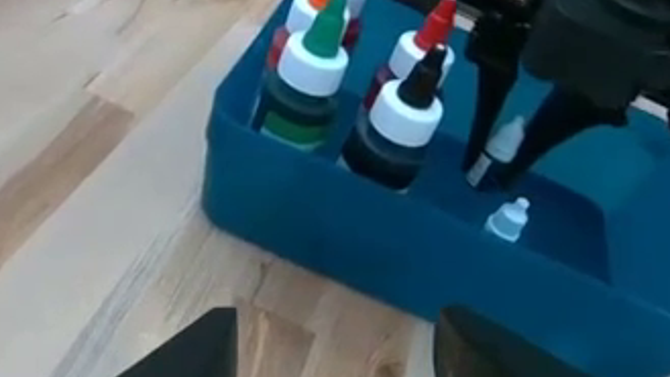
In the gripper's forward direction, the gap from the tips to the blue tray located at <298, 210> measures 18.5 centimetres.
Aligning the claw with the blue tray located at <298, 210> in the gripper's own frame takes 0.3 centimetres left and 4.1 centimetres down.
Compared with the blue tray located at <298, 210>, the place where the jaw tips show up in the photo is lower.
